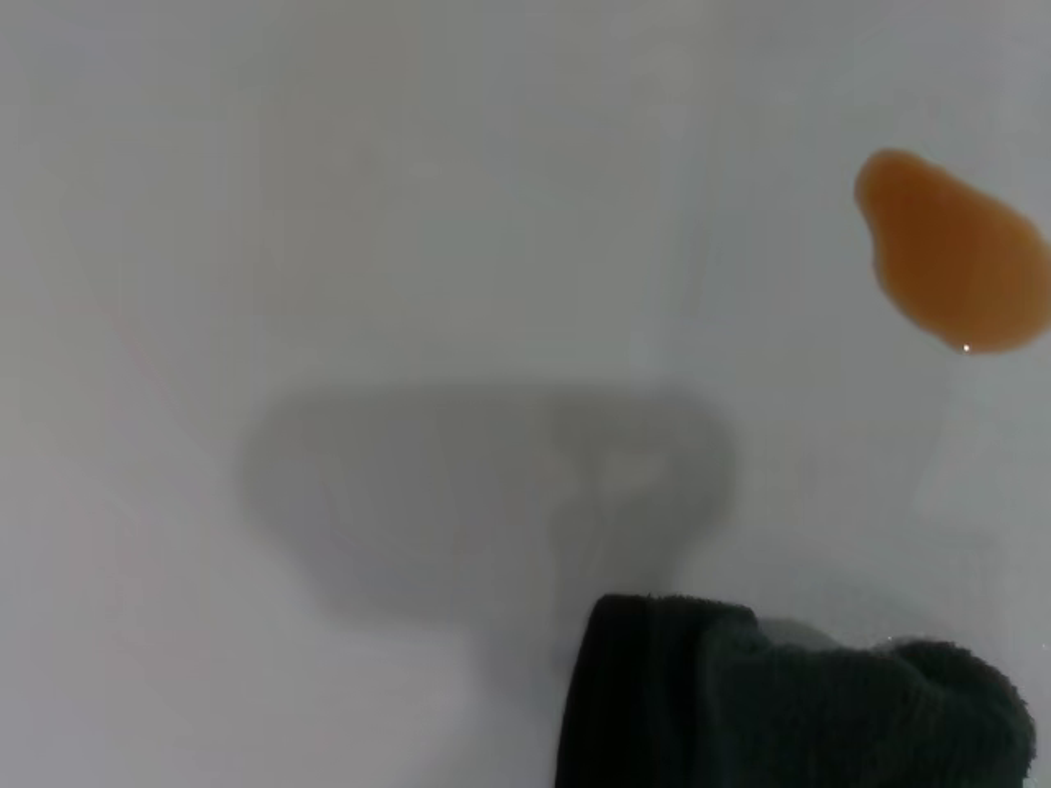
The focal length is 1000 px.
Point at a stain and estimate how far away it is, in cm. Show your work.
Position in the image: (951, 253)
Opposite edges: (913, 321), (986, 195)
Size in the image = √((986 - 913)² + (321 - 195)²) = 146 px
True size ≈ 3.2 cm
Depth = focal length · true size / size in the image = 1000 · 3.2 / 146 = 21.9 cm
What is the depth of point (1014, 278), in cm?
21.4
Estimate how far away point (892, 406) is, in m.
0.212
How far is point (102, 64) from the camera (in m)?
0.246
